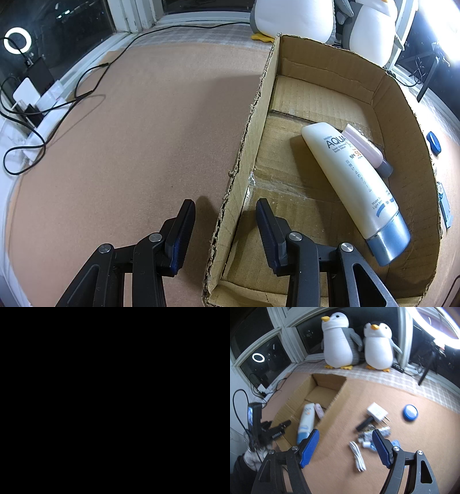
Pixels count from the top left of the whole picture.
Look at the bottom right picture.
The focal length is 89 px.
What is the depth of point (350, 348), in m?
0.308
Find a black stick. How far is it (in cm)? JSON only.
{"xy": [364, 422], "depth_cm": 21.4}
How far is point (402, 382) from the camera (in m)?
0.281
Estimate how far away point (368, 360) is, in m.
0.317
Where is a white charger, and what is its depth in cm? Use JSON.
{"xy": [378, 414], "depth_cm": 20.9}
